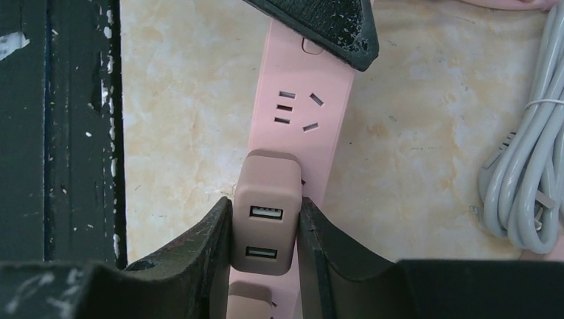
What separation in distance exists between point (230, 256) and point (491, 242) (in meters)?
0.210

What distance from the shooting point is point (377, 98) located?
0.245 m

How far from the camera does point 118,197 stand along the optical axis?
26.0 cm

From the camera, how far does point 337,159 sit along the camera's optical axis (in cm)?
24.2

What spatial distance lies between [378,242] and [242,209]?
0.140 metres

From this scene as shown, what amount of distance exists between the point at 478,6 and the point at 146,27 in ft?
0.903

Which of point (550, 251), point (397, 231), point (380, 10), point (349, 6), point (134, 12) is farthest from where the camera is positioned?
point (134, 12)

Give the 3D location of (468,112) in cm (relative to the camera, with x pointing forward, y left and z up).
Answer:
(23.4, -13.7, 3.5)

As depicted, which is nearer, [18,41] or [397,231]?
[397,231]

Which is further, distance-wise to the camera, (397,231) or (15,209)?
(15,209)

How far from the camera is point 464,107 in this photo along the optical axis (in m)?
0.235

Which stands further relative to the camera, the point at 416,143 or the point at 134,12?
the point at 134,12

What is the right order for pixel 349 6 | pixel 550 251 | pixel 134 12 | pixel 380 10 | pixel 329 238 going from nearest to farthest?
pixel 329 238
pixel 349 6
pixel 550 251
pixel 380 10
pixel 134 12

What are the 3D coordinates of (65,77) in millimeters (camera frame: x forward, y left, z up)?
(281, 195, 74)

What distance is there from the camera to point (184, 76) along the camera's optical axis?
0.882 ft

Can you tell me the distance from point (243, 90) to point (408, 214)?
0.157 metres

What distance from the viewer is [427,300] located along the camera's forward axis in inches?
1.25

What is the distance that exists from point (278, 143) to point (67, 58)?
245mm

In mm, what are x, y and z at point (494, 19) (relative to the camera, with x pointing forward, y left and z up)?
(241, -161, 106)

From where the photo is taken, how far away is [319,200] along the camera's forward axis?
0.167 meters

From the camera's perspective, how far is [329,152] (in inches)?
6.29

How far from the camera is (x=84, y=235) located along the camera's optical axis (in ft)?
0.843

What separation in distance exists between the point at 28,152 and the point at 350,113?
27.6cm
